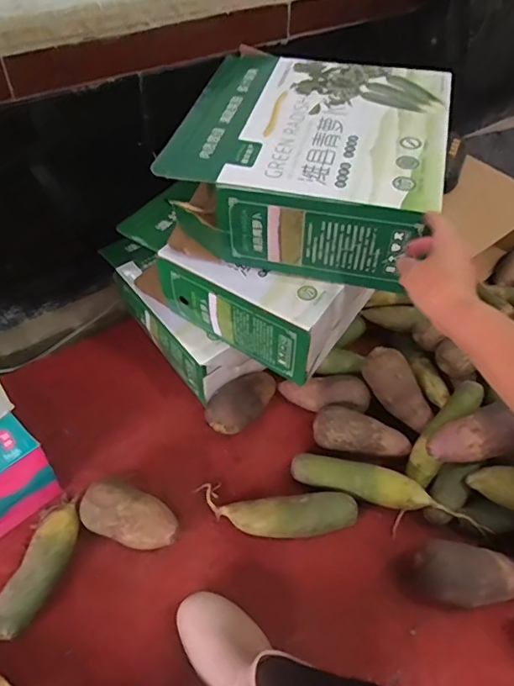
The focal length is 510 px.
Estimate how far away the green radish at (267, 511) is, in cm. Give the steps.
Endpoints: (195, 491), (357, 503)
True span ~ 24.2 cm
Apparent span = sqrt((357 - 195)**2 + (503 - 491)**2) = 162 px
Depth = focal length * true span / apparent span = 510 * 24.2 / 162 = 76.2 cm
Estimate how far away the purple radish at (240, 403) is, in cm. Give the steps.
Endpoints: (209, 426), (272, 376)
True span ~ 13.9 cm
Apparent span = sqrt((272 - 209)**2 + (426 - 376)**2) = 80 px
Depth = focal length * true span / apparent span = 510 * 13.9 / 80 = 88.6 cm
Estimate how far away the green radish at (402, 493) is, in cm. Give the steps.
Endpoints: (291, 468), (490, 531)
True span ~ 32.2 cm
Apparent span = sqrt((490 - 291)**2 + (531 - 468)**2) = 209 px
Depth = focal length * true span / apparent span = 510 * 32.2 / 209 = 78.6 cm
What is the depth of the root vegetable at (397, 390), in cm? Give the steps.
Endpoints: (372, 350), (423, 429)
True span ~ 16.0 cm
Apparent span = sqrt((423 - 372)**2 + (429 - 350)**2) = 94 px
Depth = focal length * true span / apparent span = 510 * 16.0 / 94 = 86.8 cm
